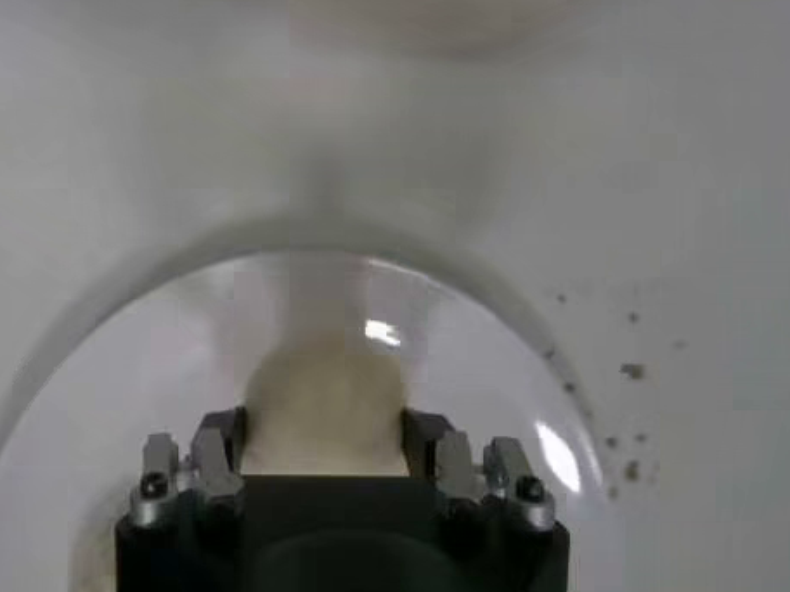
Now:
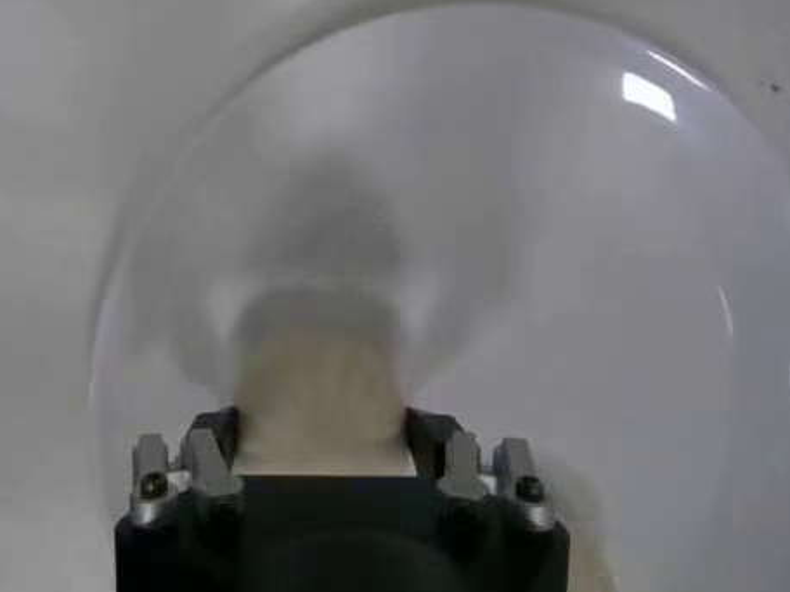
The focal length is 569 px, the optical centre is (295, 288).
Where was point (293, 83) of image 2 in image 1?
[153, 309]
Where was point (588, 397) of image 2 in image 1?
hidden
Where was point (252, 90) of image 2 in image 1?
[120, 314]
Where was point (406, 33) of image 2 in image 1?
[243, 272]
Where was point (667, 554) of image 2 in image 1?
out of view
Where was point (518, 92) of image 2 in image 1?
[334, 315]
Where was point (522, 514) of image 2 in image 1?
on the gripper
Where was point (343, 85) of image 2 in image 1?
[194, 309]
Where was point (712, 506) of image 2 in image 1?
out of view
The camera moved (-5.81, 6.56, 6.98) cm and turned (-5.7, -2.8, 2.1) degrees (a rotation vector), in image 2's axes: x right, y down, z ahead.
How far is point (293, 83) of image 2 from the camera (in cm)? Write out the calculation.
Match in image 1: (153, 309)
Lens distortion: small
Corrected for the turn = (153, 309) rotated by (5.7, 2.8, -2.1) degrees = (182, 257)
Shift in y = 257 − 83 = 174 px
Pixels from centre = 257 − 288 = -31 px
Depth = (focal length × move down − pixels from centre × move ahead) ÷ shift = (569 × 6.56 − (-31) × 6.98) ÷ 174 = (3732.64 − (-216.38)) ÷ 174 = 3949.02 ÷ 174 = 22.7 cm
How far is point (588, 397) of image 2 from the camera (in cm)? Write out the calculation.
Match in image 1: hidden, so can't triangulate
Depth by eye ≈ 25.6 cm
